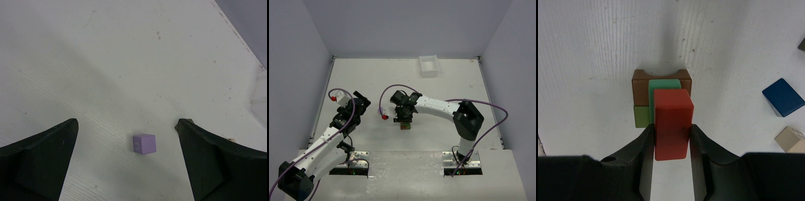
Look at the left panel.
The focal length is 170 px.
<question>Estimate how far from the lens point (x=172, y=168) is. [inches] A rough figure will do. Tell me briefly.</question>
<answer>From where the picture was taken, point (x=172, y=168) is about 13 in away.</answer>
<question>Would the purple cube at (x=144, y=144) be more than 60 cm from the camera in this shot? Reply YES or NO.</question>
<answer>NO.</answer>
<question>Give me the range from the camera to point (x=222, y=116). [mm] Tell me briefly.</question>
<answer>Looking through the camera, point (x=222, y=116) is about 426 mm away.</answer>
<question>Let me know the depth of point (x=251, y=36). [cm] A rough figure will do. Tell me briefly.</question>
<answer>Along the camera's viewing axis, point (x=251, y=36) is 51 cm out.</answer>
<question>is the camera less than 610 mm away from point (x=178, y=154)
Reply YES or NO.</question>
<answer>YES.</answer>
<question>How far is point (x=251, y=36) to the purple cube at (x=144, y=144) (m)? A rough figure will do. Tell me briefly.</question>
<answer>Point (x=251, y=36) and the purple cube at (x=144, y=144) sit about 0.50 m from each other.</answer>
